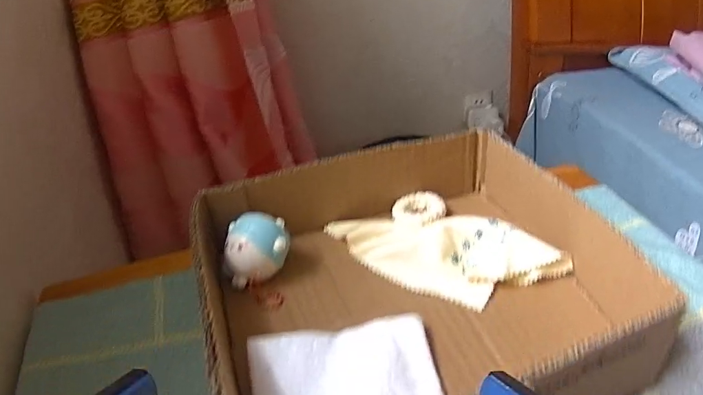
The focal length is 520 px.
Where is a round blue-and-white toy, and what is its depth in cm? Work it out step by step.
Position in the image: (255, 246)
Edge pixels: (249, 284), (263, 212)
Size in pixels = sqrt((263 - 249)^2 + (284 - 212)^2) = 73 px
Physical size: about 5.3 cm
Depth = focal length * physical size / size in pixels = 520 * 5.3 / 73 = 37.8 cm
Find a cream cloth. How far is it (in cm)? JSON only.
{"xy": [462, 253], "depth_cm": 36.2}
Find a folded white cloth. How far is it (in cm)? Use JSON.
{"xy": [344, 378], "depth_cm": 28.8}
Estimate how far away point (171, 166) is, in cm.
77.6
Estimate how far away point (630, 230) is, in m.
0.408
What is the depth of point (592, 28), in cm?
103.5
